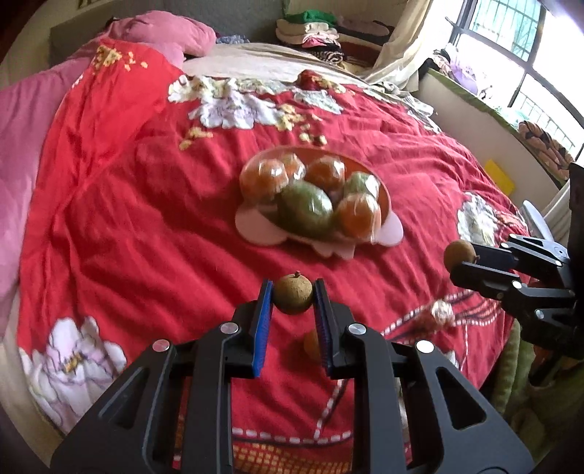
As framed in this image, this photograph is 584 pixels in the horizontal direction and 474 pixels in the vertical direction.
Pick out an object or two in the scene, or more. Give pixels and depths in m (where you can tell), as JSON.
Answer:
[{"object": "small brown round fruit", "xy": [293, 295], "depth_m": 0.109}, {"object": "pink plate", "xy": [392, 232], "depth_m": 0.203}, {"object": "red flowered quilt", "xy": [128, 226], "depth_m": 0.163}, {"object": "window ledge", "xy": [494, 114]}]

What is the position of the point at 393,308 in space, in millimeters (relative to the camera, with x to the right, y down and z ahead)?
(87, 65, 172)

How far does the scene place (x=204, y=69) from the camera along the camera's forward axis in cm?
54.8

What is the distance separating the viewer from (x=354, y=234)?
0.180 m

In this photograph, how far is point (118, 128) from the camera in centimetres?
21.4

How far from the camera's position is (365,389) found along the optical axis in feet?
0.168

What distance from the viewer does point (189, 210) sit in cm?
18.3

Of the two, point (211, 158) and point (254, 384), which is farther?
point (211, 158)

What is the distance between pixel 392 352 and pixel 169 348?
0.081 metres

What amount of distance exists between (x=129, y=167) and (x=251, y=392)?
254 millimetres

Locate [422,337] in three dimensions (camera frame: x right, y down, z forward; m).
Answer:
(0.114, 0.091, 0.157)

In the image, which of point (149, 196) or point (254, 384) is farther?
point (149, 196)

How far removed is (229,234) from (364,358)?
0.462 feet

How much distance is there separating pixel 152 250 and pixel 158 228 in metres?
0.028

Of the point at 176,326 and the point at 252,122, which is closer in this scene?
the point at 176,326

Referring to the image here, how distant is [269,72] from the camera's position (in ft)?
1.975

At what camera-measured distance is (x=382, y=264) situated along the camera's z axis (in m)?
0.195

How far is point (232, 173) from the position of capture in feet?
0.710
